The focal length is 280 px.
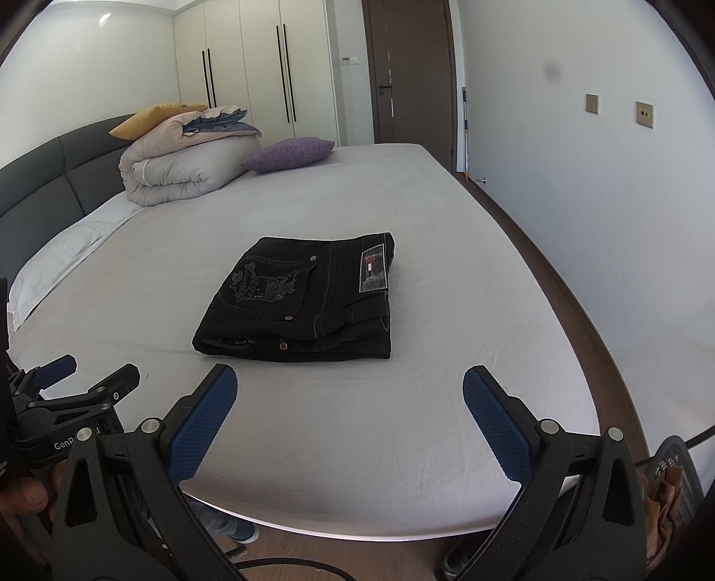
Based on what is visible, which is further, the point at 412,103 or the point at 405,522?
the point at 412,103

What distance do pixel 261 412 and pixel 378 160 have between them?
1.106 m

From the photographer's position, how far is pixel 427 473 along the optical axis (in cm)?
16.9

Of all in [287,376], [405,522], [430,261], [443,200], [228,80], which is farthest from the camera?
[228,80]

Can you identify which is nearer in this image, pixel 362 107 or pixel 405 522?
pixel 405 522

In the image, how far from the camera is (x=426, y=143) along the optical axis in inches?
113.01

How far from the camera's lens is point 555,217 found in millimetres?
1331

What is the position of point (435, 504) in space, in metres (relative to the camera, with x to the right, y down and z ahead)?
(0.059, 0.154, 0.148)

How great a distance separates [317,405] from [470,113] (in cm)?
323.9

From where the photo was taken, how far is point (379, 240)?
35.9 centimetres

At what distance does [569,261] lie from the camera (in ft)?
4.055

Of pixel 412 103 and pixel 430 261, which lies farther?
pixel 412 103

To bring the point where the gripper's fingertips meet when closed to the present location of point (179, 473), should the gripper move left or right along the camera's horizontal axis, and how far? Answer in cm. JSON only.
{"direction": "left", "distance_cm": 5.4}

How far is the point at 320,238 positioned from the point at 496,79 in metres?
2.410

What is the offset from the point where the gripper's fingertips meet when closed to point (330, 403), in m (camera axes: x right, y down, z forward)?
(-0.022, 0.065, 0.103)

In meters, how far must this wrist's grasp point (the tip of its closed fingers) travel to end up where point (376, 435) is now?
0.111

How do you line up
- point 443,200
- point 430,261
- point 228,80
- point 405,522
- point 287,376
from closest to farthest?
point 405,522, point 287,376, point 430,261, point 443,200, point 228,80

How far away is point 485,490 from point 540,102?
202.3cm

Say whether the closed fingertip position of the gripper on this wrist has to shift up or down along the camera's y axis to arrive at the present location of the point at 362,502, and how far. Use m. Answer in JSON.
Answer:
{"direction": "down", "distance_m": 0.117}

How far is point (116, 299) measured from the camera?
0.446m

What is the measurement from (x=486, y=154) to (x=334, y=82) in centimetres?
160.3

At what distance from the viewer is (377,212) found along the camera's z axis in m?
0.592

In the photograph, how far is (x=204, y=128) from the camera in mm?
963

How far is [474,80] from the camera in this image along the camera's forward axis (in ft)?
6.643

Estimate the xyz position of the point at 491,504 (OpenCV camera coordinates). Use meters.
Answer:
(0.101, 0.157, 0.137)

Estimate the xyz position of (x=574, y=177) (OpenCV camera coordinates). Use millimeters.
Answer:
(1219, -621, 1066)

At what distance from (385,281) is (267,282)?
0.165 meters
